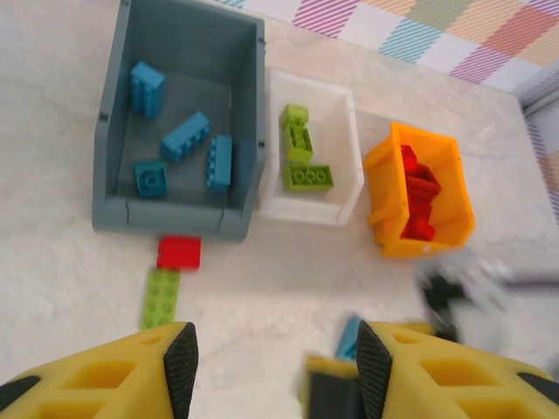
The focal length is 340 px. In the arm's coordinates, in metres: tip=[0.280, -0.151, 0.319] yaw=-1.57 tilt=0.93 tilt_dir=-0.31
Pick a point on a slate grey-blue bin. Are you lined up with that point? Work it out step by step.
Slate grey-blue bin: pixel (175, 214)
Going straight down, the gripper lands at: (165, 355)
Error right in the image ≈ -0.012 m, after correcting for the viewing angle (in raw pixels, the point is right of the landing spot)
Error up in the image ≈ 0.129 m
Image right, in the arm's axes = (cos(yaw), sin(yaw)) = (cos(-1.57), sin(-1.57)) = (0.001, -1.000)
Image up, in the arm's axes = (-sin(yaw), cos(yaw)) = (1.000, 0.001)
Move = error right * image right + error up * image up = -0.012 * (0.001, -1.000) + 0.129 * (1.000, 0.001) = (0.129, 0.012) m
New position = tip + move = (0.280, -0.151) + (0.129, 0.012) = (0.409, -0.139) m
Distance to move = sqrt(0.129^2 + 0.012^2) = 0.130 m
Lined up (within 0.02 m)? 0.130 >= 0.02, so no
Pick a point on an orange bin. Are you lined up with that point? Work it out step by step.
Orange bin: pixel (384, 188)
Going straight down, the gripper lands at: (165, 355)
Error right in the image ≈ 0.265 m
Error up in the image ≈ 0.214 m
Image right, in the arm's axes = (cos(yaw), sin(yaw)) = (cos(-1.57), sin(-1.57)) = (0.001, -1.000)
Image up, in the arm's axes = (-sin(yaw), cos(yaw)) = (1.000, 0.001)
Move = error right * image right + error up * image up = 0.265 * (0.001, -1.000) + 0.214 * (1.000, 0.001) = (0.214, -0.265) m
New position = tip + move = (0.280, -0.151) + (0.214, -0.265) = (0.494, -0.416) m
Distance to move = sqrt(0.214^2 + (-0.265)^2) = 0.341 m
Lined up (within 0.02 m)? 0.341 >= 0.02, so no
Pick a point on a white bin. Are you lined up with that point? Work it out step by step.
White bin: pixel (348, 148)
Going straight down, the gripper lands at: (165, 355)
Error right in the image ≈ 0.192 m
Error up in the image ≈ 0.246 m
Image right, in the arm's axes = (cos(yaw), sin(yaw)) = (cos(-1.57), sin(-1.57)) = (0.001, -1.000)
Image up, in the arm's axes = (-sin(yaw), cos(yaw)) = (1.000, 0.001)
Move = error right * image right + error up * image up = 0.192 * (0.001, -1.000) + 0.246 * (1.000, 0.001) = (0.246, -0.192) m
New position = tip + move = (0.280, -0.151) + (0.246, -0.192) = (0.526, -0.343) m
Distance to move = sqrt(0.246^2 + (-0.192)^2) = 0.312 m
Lined up (within 0.02 m)? 0.312 >= 0.02, so no
